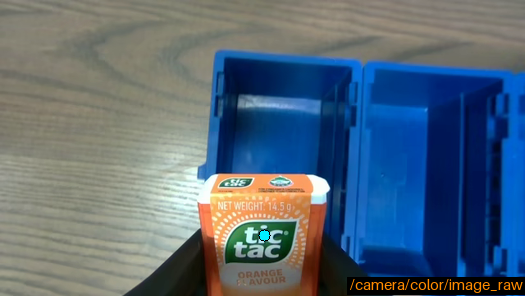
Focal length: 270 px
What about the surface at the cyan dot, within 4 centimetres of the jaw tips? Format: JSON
{"value": true}
